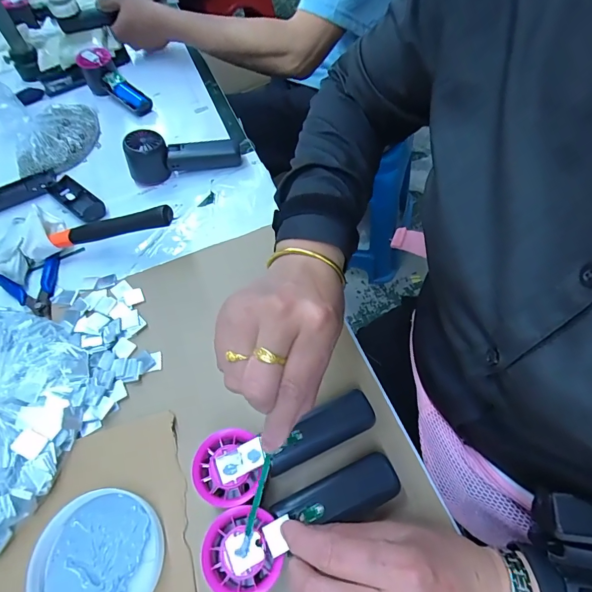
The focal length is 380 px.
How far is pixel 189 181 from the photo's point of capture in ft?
1.810

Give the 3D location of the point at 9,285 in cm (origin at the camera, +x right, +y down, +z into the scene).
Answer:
(-34.3, -1.3, 46.1)

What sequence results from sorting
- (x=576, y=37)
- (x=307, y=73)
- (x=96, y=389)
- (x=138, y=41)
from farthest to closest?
(x=138, y=41), (x=307, y=73), (x=96, y=389), (x=576, y=37)

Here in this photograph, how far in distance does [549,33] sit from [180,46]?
694 millimetres

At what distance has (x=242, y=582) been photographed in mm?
258

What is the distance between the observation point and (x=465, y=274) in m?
0.241

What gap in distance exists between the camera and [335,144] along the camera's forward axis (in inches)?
13.30

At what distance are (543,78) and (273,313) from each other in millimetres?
185

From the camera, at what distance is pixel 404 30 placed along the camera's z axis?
0.283 meters

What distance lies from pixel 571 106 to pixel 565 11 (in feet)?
0.148

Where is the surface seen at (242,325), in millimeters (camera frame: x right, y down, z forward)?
(-33, 19, 241)

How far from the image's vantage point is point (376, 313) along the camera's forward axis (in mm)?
1238

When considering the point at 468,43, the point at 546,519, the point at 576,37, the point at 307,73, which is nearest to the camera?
the point at 576,37

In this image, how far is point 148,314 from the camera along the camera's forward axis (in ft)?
1.423

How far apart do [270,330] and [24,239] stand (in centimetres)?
40.4

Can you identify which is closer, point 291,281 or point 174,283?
point 291,281

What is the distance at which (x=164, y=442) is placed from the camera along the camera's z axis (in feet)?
1.176

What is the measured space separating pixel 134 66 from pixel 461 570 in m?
0.918

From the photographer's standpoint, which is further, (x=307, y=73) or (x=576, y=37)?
(x=307, y=73)

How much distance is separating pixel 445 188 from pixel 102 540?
0.379 m

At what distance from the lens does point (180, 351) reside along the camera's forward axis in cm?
41.4

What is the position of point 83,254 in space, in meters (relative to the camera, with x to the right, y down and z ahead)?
(-0.273, -0.053, 0.495)

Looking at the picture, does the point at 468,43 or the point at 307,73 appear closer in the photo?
the point at 468,43
